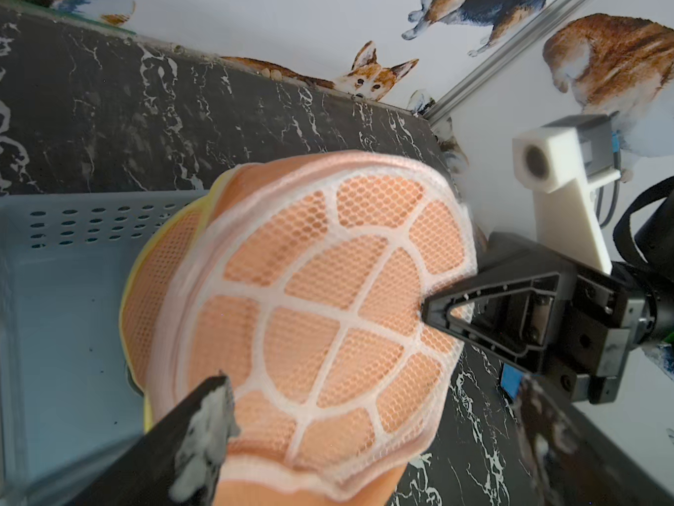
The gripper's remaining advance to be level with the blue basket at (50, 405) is 81 mm.
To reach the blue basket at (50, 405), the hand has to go left.
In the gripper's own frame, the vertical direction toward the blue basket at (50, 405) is down.
